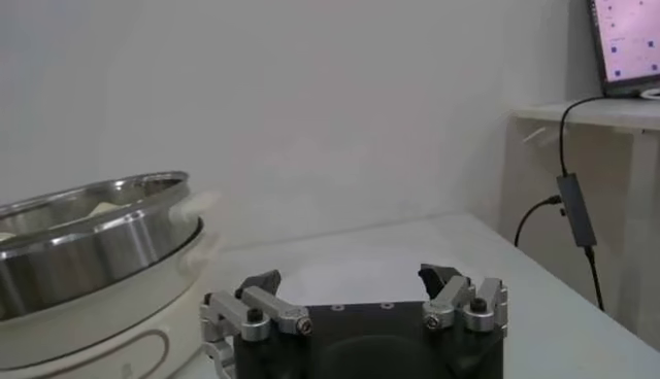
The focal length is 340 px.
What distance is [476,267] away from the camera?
0.55m

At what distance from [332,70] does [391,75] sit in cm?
11.7

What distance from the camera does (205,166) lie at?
0.69 metres

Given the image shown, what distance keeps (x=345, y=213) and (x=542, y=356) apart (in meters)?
0.46

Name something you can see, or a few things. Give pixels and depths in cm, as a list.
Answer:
- steamer (94, 242): 34.5 cm

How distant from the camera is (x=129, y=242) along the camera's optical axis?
14.38 inches

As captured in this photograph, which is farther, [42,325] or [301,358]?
[42,325]

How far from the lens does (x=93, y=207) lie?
0.53 m

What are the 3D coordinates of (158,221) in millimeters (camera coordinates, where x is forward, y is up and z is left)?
(388, -32, 200)

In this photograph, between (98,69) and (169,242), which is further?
(98,69)

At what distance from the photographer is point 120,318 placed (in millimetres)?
360

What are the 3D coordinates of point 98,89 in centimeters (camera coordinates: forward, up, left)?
(63.0, 19.4, 43.8)

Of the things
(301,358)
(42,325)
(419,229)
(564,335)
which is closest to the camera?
(301,358)

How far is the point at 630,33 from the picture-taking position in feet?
2.08

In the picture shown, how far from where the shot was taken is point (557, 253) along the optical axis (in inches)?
30.14

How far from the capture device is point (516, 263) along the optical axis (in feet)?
1.79

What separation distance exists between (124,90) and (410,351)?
704mm

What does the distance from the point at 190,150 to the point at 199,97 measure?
10.7 cm
